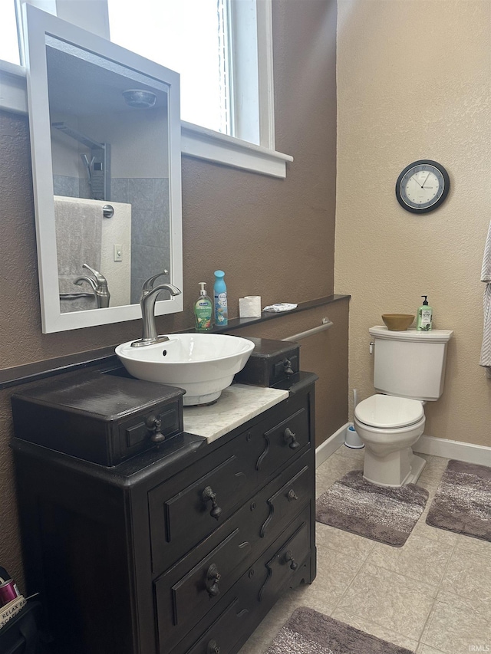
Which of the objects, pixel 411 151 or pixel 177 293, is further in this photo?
pixel 411 151

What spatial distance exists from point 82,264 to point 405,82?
227 cm

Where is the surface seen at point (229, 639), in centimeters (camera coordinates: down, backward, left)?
(90, -141, 5)

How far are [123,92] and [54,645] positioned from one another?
1619mm

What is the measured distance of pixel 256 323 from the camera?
220 cm

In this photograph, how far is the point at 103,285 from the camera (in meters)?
1.55

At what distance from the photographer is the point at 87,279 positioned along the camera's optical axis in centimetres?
149

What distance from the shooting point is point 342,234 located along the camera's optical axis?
3119 millimetres

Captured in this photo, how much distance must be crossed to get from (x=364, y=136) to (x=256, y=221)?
1.12 m

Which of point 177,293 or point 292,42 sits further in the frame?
point 292,42

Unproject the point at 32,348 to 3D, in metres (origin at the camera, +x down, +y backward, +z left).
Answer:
(0.06, -1.37, 0.60)

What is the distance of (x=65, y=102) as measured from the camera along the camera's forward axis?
138 centimetres

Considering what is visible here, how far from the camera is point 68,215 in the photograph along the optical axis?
4.66ft

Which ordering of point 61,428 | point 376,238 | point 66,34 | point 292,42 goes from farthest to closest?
point 376,238 > point 292,42 > point 66,34 > point 61,428

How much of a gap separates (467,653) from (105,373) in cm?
144

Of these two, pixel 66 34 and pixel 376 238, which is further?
pixel 376 238

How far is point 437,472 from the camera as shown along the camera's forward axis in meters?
2.77

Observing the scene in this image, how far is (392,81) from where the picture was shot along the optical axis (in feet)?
9.27

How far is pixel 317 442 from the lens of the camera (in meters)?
2.90

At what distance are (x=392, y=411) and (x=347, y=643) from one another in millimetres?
1242

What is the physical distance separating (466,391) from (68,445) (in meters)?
2.43

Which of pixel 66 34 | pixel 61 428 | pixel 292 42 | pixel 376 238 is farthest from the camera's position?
pixel 376 238

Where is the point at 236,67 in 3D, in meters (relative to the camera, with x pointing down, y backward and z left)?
(-1.25, -2.35, 0.04)
